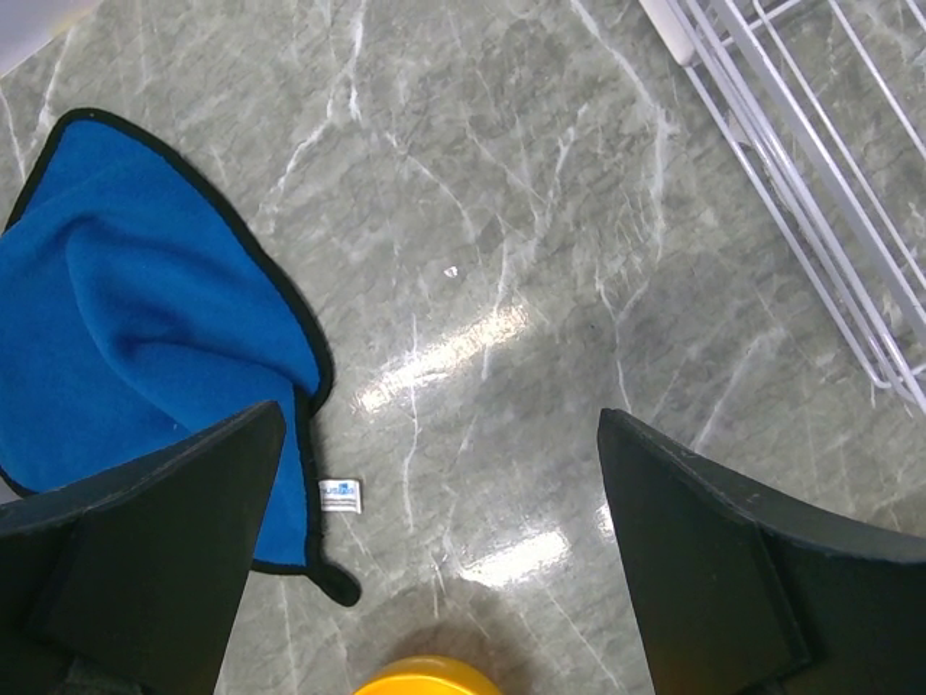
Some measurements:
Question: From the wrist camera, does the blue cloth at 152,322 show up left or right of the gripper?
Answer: Left.

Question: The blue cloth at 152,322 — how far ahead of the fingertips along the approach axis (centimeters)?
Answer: 14.6 centimeters.

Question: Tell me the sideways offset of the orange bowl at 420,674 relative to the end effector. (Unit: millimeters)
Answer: 15 millimeters to the left.

